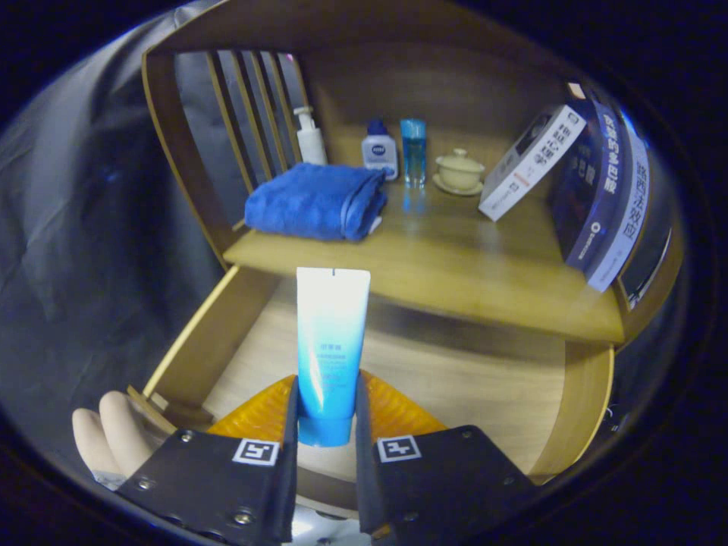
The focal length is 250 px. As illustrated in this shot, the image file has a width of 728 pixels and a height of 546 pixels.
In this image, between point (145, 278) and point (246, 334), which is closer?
point (246, 334)

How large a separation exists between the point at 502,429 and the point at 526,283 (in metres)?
0.20

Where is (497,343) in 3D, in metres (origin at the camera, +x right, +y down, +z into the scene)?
(0.190, 0.107, 0.298)

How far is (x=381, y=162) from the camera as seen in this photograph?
0.39m

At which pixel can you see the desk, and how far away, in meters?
(444, 273), 0.246 meters

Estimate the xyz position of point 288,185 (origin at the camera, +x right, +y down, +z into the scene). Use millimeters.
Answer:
(-94, -132, 294)

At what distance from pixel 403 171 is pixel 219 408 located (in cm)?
53.0

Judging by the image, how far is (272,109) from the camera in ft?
0.97

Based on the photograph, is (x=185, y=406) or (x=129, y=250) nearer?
(x=185, y=406)

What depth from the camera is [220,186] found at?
0.54 meters

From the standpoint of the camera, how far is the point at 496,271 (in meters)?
0.24

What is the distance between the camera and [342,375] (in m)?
0.11

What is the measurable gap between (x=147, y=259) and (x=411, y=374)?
69.1 cm

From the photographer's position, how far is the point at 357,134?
0.42 m

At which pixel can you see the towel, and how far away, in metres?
[316, 201], 0.263 metres

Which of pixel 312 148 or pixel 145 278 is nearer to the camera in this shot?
pixel 312 148

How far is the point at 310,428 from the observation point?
0.357 feet

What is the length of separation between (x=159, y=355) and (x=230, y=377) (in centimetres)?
56.4

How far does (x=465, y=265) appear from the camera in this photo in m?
0.25
